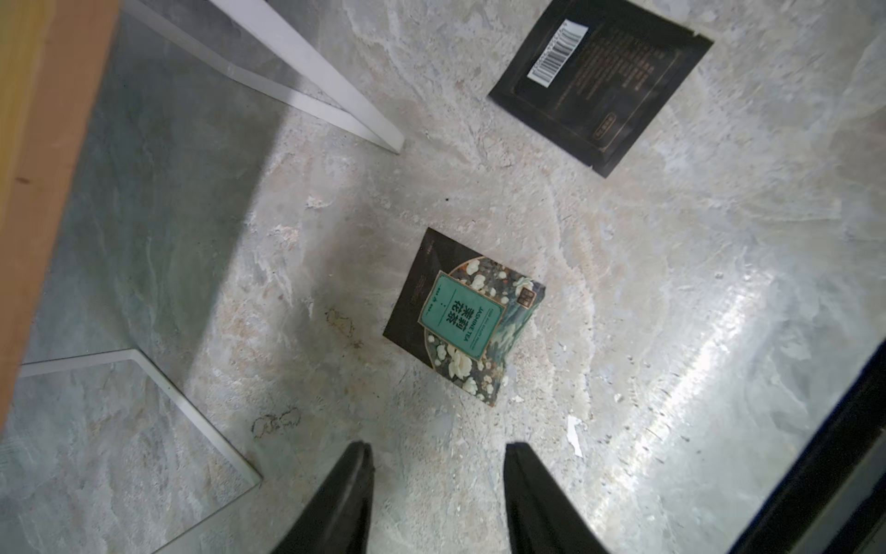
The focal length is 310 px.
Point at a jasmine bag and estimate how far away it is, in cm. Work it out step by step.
Position in the image: (463, 316)
Endpoints: (402, 288), (514, 343)
Apparent size = √((514 - 402)² + (343 - 288)²) = 125 px
Real size ≈ 8.3 cm
Depth = focal length · real size / apparent size = 310 · 8.3 / 125 = 20.6 cm
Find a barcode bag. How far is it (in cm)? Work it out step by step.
Position in the image: (599, 80)
Endpoints: (535, 24), (660, 110)
Apparent size = √((660 - 535)² + (110 - 24)²) = 152 px
Real size ≈ 9.0 cm
Depth = focal length · real size / apparent size = 310 · 9.0 / 152 = 18.4 cm
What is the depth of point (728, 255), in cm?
16.1
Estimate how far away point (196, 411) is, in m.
0.291
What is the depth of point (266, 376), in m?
0.265
